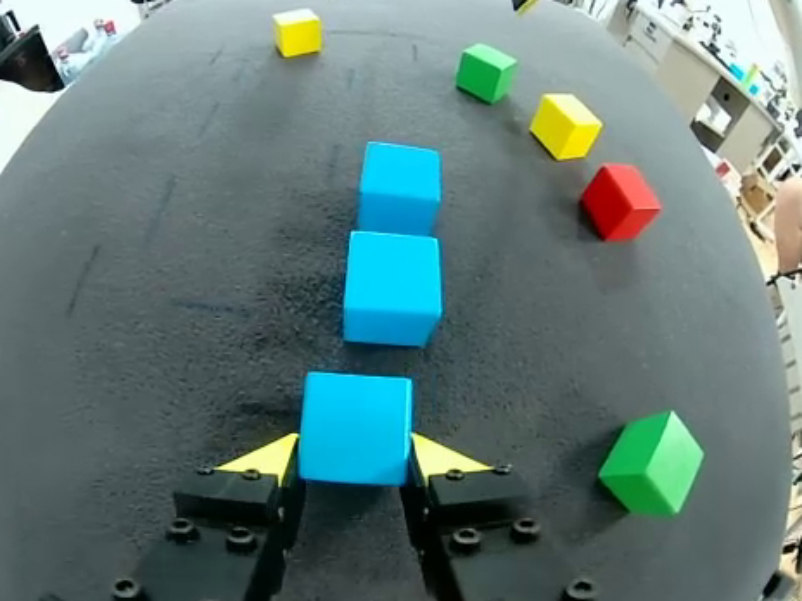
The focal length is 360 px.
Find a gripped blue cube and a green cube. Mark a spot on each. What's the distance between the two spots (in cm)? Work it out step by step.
Gripped blue cube: pixel (356, 418), depth ≈ 9.4 cm
Green cube: pixel (486, 69), depth ≈ 19.1 cm
Difference across the image ≈ 20.2 cm
Depth difference = 19.1 − 9.4 = 9.7 cm
Distance = √(difference across the image² + depth difference²) = √(20.2² + 9.7²) = 22.4 cm
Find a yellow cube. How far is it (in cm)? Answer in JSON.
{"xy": [567, 128], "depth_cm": 16.9}
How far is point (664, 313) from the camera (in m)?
0.146
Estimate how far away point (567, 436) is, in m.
0.121
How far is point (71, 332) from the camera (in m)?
0.135
